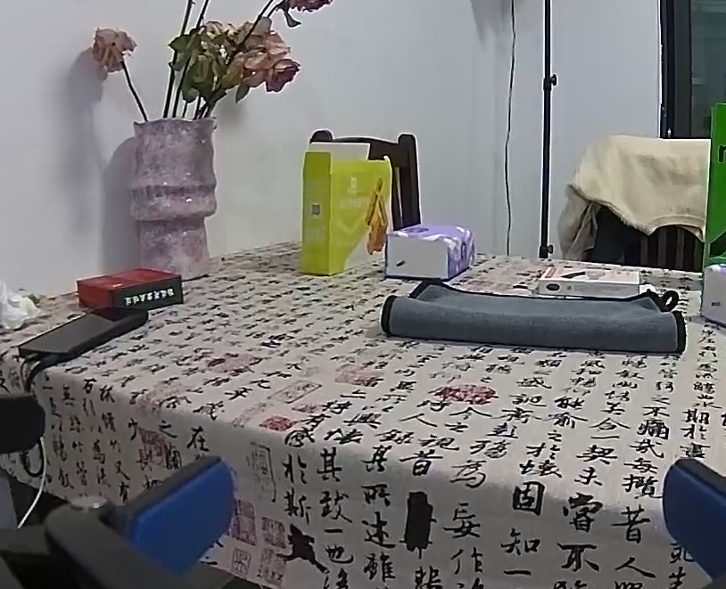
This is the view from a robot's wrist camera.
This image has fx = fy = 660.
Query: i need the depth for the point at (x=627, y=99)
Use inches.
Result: 85 inches
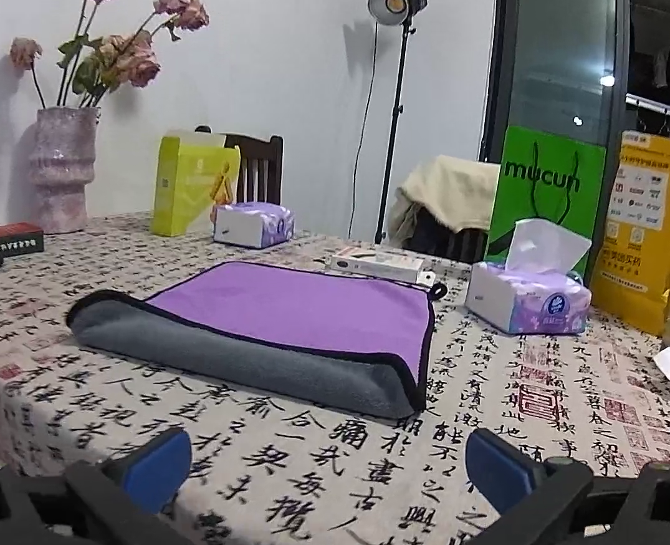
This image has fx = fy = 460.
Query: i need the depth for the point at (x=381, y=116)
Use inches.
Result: 80 inches
